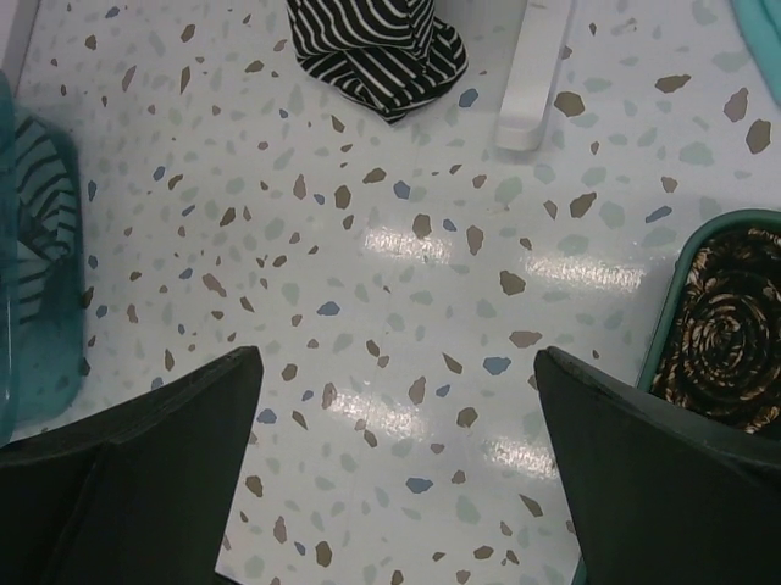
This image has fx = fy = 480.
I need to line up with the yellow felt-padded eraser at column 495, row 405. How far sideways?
Not in this picture.
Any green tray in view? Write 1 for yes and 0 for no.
1
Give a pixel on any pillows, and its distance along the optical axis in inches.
Not visible.
